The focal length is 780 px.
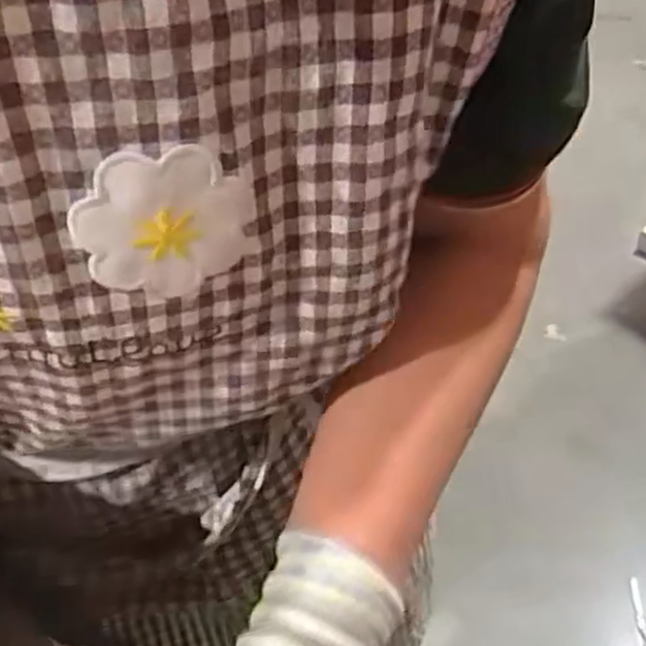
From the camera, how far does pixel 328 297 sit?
0.255 metres

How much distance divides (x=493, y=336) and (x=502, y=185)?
6.3cm

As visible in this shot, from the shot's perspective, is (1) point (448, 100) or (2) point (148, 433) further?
(2) point (148, 433)

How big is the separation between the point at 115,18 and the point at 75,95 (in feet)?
0.072

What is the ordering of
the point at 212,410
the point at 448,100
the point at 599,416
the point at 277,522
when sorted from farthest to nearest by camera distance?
the point at 599,416, the point at 277,522, the point at 212,410, the point at 448,100

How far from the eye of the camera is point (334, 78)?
0.667 feet

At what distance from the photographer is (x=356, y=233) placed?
9.36 inches

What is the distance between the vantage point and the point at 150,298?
0.752ft

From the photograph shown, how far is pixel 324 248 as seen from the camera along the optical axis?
0.240m

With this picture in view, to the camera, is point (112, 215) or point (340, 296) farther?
point (340, 296)

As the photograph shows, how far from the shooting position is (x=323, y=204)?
0.230 m

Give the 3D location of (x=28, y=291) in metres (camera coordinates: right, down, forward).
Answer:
(-0.080, -0.009, 0.216)

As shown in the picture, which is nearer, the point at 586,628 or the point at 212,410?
the point at 212,410

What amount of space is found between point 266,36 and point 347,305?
3.79 inches

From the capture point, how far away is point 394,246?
252 millimetres

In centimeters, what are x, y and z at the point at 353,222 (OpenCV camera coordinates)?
(0.9, -3.0, 23.5)

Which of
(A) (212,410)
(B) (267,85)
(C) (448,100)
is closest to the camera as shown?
(B) (267,85)

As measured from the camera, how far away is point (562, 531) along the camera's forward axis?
127.8cm

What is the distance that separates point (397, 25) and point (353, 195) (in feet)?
0.164

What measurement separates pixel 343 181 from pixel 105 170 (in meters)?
0.066

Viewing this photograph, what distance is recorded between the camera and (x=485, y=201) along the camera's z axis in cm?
31.2

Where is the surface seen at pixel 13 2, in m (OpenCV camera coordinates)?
(-0.064, -0.066, 0.165)

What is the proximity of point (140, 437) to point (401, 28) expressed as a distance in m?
0.179
